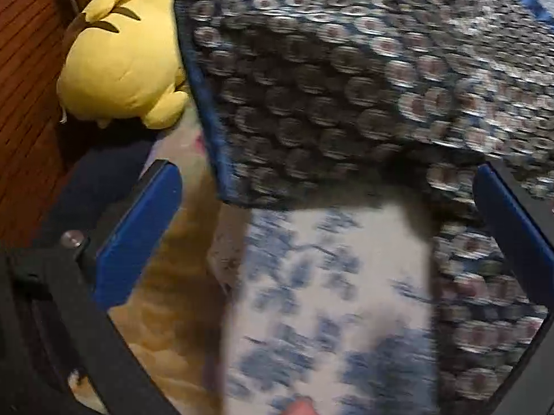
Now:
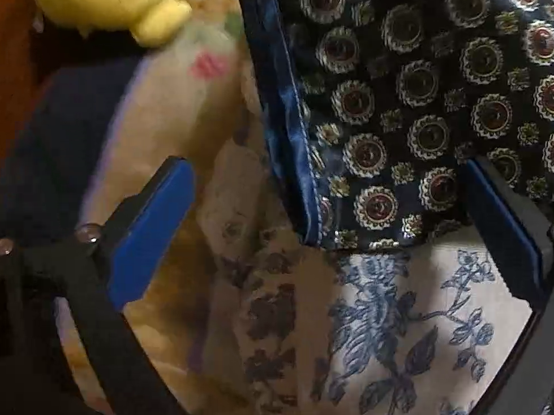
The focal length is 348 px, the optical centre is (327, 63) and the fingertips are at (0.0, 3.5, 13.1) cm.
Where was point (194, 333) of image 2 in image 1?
[208, 356]
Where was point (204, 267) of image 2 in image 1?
[212, 296]
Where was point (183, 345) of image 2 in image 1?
[200, 366]
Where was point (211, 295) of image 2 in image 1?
[219, 319]
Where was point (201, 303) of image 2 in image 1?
[211, 326]
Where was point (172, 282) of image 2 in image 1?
[188, 311]
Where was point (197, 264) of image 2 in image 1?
[208, 294]
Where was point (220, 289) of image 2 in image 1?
[226, 312]
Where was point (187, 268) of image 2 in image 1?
[199, 297]
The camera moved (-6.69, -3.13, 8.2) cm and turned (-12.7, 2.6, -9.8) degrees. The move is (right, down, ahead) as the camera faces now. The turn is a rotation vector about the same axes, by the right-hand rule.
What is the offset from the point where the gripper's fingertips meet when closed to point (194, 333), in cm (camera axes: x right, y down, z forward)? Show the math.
In image 1: (208, 356)
Lens distortion: significant, but it mostly cancels in the depth
Corrected for the turn = (208, 356) rotated by (12.7, -2.6, 9.8) degrees = (171, 226)
Shift in y = 226 - 333 = -107 px
Pixels from centre = 226 - 63 = 163 px
Depth = (focal length × move down - pixels from centre × move ahead) / shift = (348 × (-3.13) - 163 × 8.2) / (-107) = (-1089.24 - 1336.6) / (-107) = -2425.84 / (-107) = 22.7 cm
Right of the camera ≈ -12.2 cm
Down from the camera ≈ 24.7 cm
From the fingertips = (right, down, depth) - fingertips = (-12.2, 24.7, 22.7) - (0.0, 3.5, 13.1) = (-12.2, 21.2, 9.6) cm
If I closed now, would that point be between the fingertips? no
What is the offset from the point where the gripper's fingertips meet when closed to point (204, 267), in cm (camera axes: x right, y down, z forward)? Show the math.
In image 1: (212, 296)
Lens distortion: too large to triangulate
Depth by eye ≈ 26.8 cm
Right of the camera ≈ -11.5 cm
Down from the camera ≈ 19.0 cm
From the fingertips = (right, down, depth) - fingertips = (-11.5, 19.0, 26.8) - (0.0, 3.5, 13.1) = (-11.5, 15.5, 13.7) cm
If I closed now, would that point be between the fingertips? no
